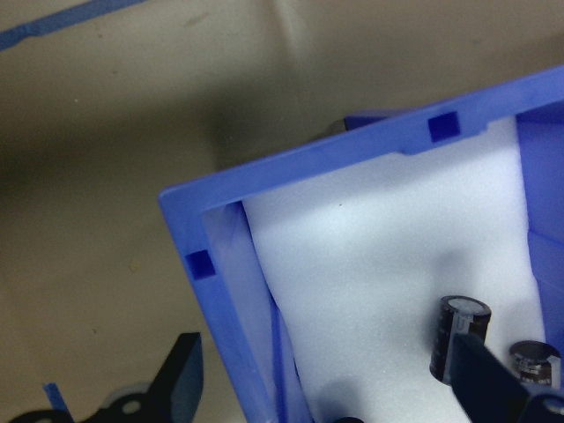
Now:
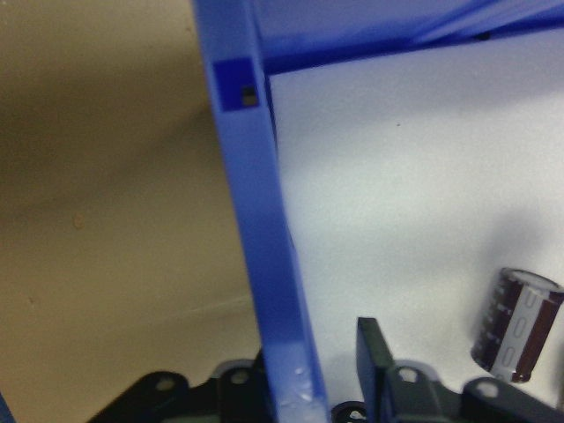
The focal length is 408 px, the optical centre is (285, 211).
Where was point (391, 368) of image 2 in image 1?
on the gripper
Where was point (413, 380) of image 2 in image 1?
on the gripper
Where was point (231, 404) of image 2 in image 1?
on the gripper
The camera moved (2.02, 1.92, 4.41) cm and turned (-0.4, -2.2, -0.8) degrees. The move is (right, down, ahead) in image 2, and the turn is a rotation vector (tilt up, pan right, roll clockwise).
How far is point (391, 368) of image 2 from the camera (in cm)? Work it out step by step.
In image 1: it moves with the camera, so can't triangulate
Depth ≈ 11.7 cm
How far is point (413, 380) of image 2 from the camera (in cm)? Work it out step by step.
In image 1: it moves with the camera, so can't triangulate
Depth ≈ 11.0 cm
